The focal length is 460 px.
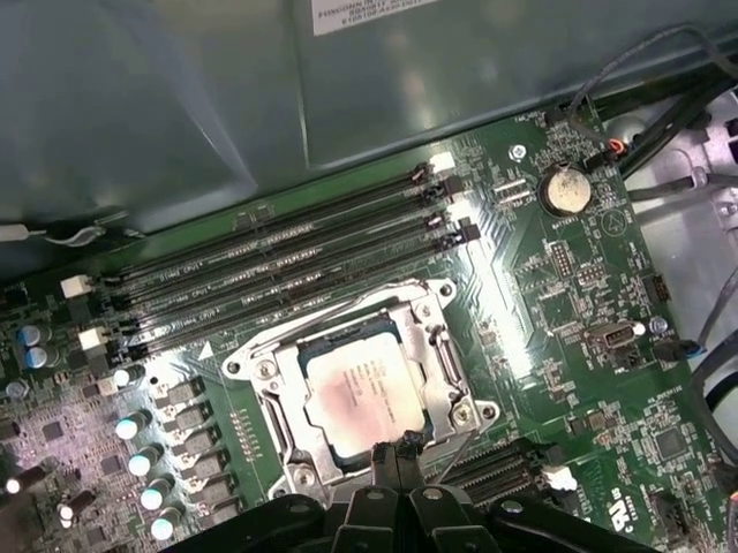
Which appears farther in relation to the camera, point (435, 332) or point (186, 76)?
point (435, 332)

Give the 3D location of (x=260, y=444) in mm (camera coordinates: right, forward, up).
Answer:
(-45, 189, -67)

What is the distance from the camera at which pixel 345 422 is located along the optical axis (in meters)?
0.185

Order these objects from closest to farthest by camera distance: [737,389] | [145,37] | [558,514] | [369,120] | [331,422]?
[145,37] < [558,514] < [369,120] < [331,422] < [737,389]

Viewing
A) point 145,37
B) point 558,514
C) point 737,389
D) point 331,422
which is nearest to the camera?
point 145,37

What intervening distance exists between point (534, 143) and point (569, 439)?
0.134 meters

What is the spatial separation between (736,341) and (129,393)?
23.8 centimetres

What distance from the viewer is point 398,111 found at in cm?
15.6

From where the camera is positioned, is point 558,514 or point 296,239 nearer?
point 558,514

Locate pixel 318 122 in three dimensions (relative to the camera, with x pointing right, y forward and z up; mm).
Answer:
(-15, 142, 50)

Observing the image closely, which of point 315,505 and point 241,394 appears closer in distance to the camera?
point 315,505

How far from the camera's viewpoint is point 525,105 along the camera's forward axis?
19.8cm

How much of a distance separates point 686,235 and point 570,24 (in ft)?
0.478

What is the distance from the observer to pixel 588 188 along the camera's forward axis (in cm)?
20.1

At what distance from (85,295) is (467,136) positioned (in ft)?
0.559

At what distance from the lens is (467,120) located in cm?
19.5

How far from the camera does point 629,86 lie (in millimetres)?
224

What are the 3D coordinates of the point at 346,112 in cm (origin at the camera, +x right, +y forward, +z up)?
(-0.7, 14.1, 5.3)

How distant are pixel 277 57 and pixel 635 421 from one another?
21.0 cm

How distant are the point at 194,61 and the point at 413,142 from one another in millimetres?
119

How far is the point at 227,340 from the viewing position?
190 millimetres

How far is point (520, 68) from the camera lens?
15.6 cm

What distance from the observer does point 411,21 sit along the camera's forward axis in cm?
10.1
